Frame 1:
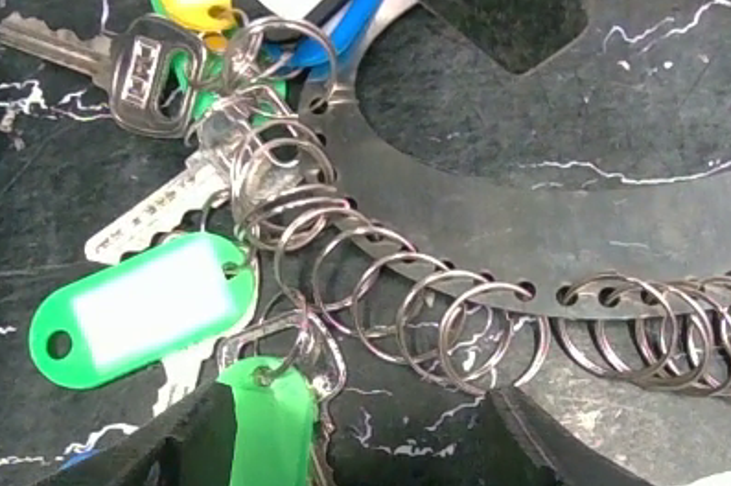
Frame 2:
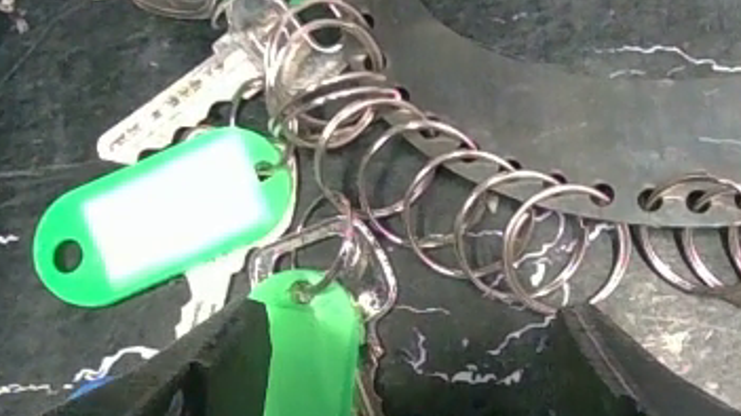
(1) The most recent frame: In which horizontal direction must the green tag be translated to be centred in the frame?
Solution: Right
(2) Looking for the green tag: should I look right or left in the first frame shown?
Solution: Left
